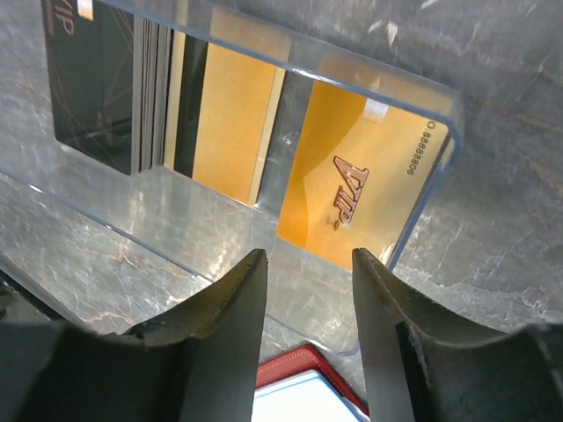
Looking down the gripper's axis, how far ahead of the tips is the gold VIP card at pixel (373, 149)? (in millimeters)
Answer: Approx. 35 mm.
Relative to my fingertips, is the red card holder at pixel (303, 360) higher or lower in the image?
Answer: Lower.
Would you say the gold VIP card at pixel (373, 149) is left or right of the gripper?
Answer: Right.
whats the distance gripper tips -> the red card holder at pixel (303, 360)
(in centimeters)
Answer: Approx. 11.8 cm.
